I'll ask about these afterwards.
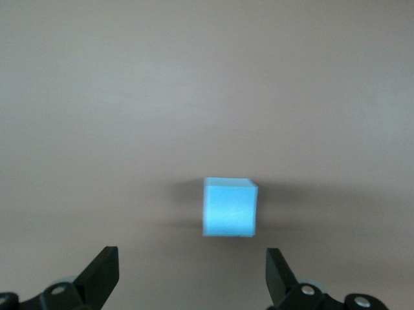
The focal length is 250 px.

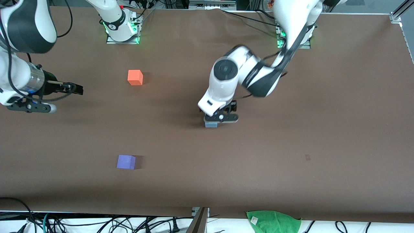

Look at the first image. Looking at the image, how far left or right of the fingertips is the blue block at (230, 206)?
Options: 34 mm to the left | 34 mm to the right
34 mm to the right
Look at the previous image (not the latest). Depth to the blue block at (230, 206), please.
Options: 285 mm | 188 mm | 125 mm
285 mm
